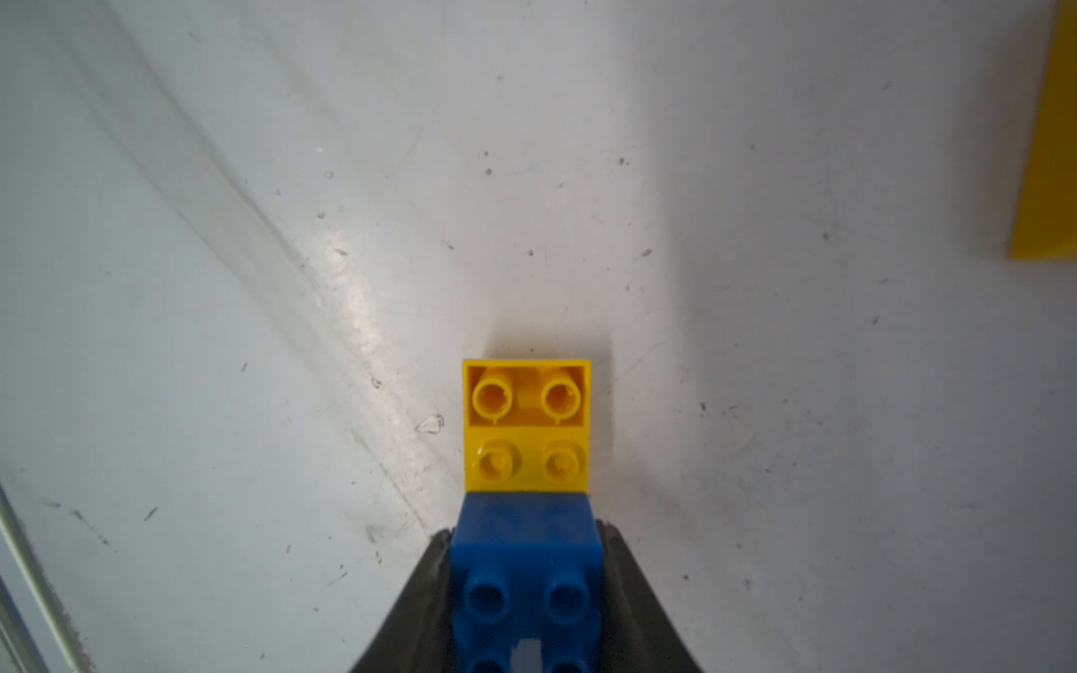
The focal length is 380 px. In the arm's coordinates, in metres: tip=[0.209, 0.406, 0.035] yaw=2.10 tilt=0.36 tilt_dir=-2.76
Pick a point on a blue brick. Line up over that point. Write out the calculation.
Blue brick: at (525, 588)
Spot straight below the gripper: (525, 551)
Offset right in the image ≈ -0.001 m
Offset up in the image ≈ 0.005 m, after correcting for the viewing angle (in raw pixels, the point is below the landing spot)
Image right, in the arm's axes = (cos(yaw), sin(yaw)) = (cos(2.10), sin(2.10)) = (-0.505, 0.863)
Image up, in the arm's axes = (-sin(yaw), cos(yaw)) = (-0.863, -0.505)
Move = offset right · image right + offset up · image up = -0.001 · (-0.505, 0.863) + 0.005 · (-0.863, -0.505) = (-0.004, -0.003) m
New position = tip + move = (0.209, 0.406) + (-0.004, -0.003) = (0.205, 0.403) m
Distance to move = √((-0.004)² + (-0.003)²) = 0.005 m
Already lined up (within 0.02 m)? 0.005 < 0.02, so yes
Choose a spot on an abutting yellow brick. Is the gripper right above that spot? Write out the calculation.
Abutting yellow brick: at (528, 425)
Spot straight below the gripper: (525, 551)
Offset right in the image ≈ 0.001 m
Offset up in the image ≈ 0.031 m
Image right, in the arm's axes = (cos(yaw), sin(yaw)) = (cos(2.10), sin(2.10)) = (-0.505, 0.863)
Image up, in the arm's axes = (-sin(yaw), cos(yaw)) = (-0.863, -0.505)
Move = offset right · image right + offset up · image up = 0.001 · (-0.505, 0.863) + 0.031 · (-0.863, -0.505) = (-0.027, -0.015) m
New position = tip + move = (0.209, 0.406) + (-0.027, -0.015) = (0.182, 0.391) m
Distance to move = √((-0.027)² + (-0.015)²) = 0.031 m
Lined up (within 0.02 m)? 0.031 ≥ 0.02, so no
